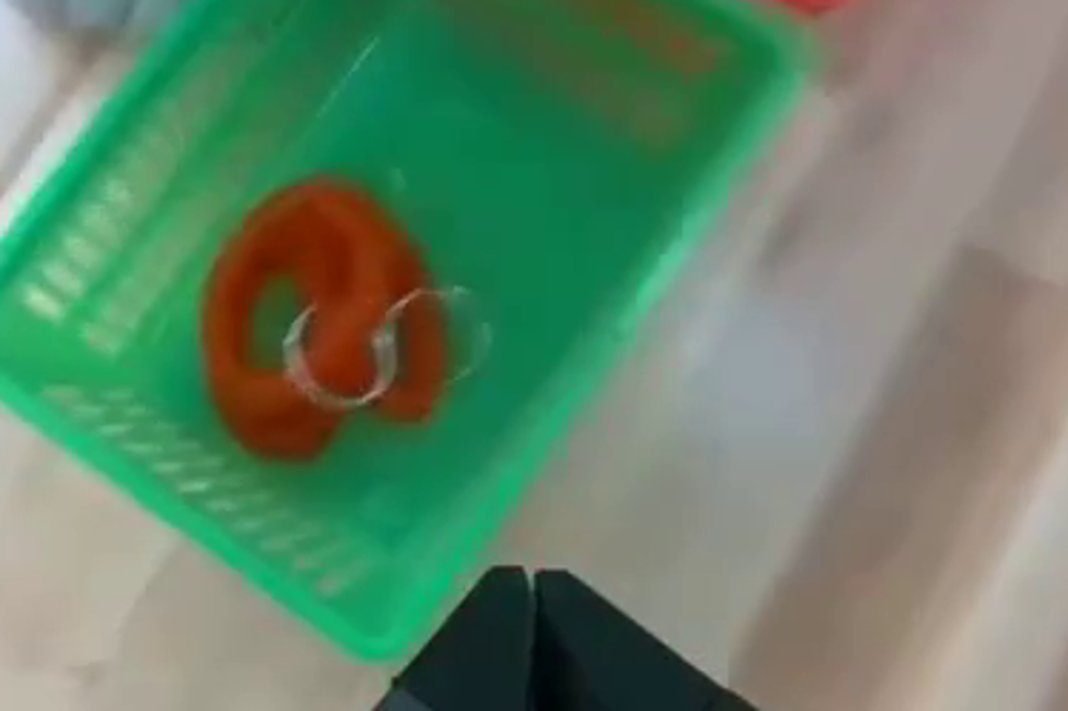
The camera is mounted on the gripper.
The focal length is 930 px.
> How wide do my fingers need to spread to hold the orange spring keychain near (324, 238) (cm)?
5.6cm.
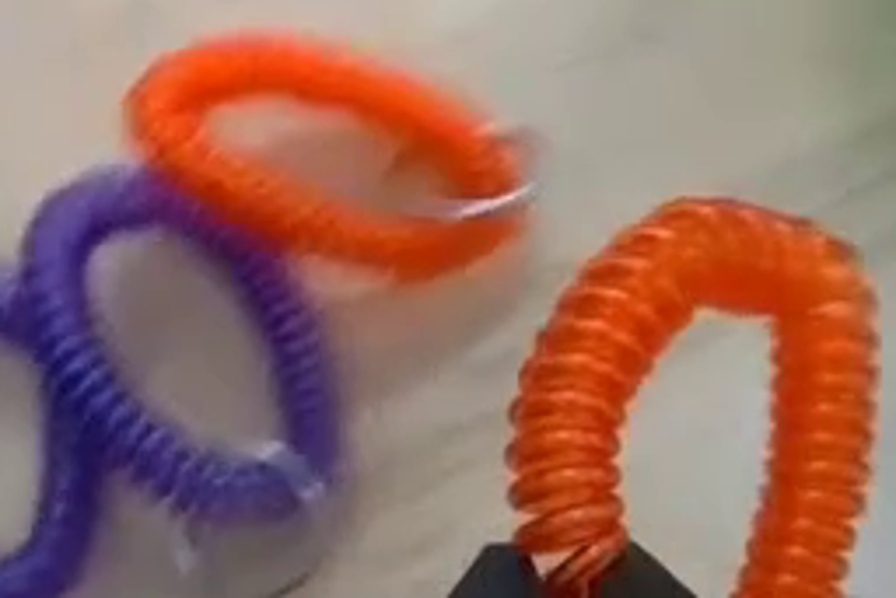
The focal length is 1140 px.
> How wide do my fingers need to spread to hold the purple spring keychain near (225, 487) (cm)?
4.1cm.
